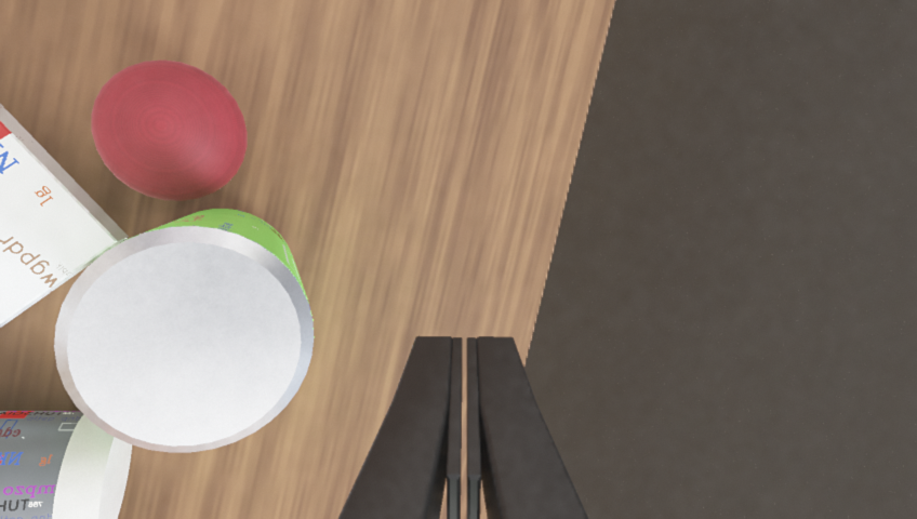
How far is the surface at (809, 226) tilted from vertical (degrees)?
0°

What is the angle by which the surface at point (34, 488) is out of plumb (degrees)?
70°

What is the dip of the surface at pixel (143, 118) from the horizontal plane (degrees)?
10°

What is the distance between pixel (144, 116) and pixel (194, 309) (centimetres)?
9.1 centimeters

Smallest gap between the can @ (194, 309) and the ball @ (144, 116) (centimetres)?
0.6 centimeters

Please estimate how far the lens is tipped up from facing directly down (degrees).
21°

